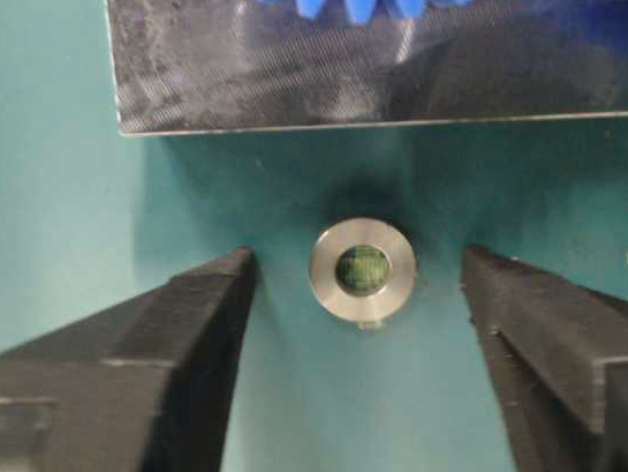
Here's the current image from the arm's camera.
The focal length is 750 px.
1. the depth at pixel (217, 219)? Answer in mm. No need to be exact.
About 165 millimetres
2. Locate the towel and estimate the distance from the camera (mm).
Not found
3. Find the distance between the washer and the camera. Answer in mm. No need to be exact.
About 168 millimetres
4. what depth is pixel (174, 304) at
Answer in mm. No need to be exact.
About 113 millimetres
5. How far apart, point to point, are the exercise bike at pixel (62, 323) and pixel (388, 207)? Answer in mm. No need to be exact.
No exercise bike in this image
